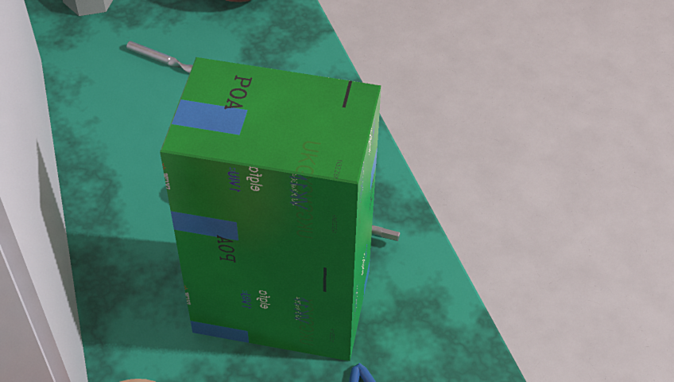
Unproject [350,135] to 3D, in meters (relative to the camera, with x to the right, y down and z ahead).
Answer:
(0.006, -0.025, 0.490)

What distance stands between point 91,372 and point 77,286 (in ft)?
0.184

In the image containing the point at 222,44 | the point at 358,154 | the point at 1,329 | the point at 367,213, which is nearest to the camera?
the point at 1,329

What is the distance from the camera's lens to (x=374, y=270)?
2.087ft

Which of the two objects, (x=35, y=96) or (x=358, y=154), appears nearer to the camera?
(x=358, y=154)

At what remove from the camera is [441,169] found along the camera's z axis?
186.6cm

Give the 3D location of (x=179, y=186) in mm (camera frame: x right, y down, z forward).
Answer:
(-72, -2, 502)

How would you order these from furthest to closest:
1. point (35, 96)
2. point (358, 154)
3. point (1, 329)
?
point (35, 96) > point (358, 154) > point (1, 329)

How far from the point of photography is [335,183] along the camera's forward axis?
0.477 metres

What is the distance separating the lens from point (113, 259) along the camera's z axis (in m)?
0.638

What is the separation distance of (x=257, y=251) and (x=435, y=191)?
1.322 m

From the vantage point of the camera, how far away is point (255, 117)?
49.6 centimetres

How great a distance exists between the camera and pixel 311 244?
51.8 centimetres

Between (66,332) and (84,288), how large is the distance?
0.099m

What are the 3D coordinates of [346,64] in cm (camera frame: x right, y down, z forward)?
(0.6, -8.4, 73.5)

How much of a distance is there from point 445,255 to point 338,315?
104mm

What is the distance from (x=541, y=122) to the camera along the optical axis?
76.08 inches

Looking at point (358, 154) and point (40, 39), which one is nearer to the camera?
point (358, 154)

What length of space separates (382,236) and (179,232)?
5.84 inches

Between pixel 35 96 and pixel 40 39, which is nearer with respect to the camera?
pixel 35 96

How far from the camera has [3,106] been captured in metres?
0.459

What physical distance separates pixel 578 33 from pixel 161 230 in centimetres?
155.3

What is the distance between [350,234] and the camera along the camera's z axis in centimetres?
50.5
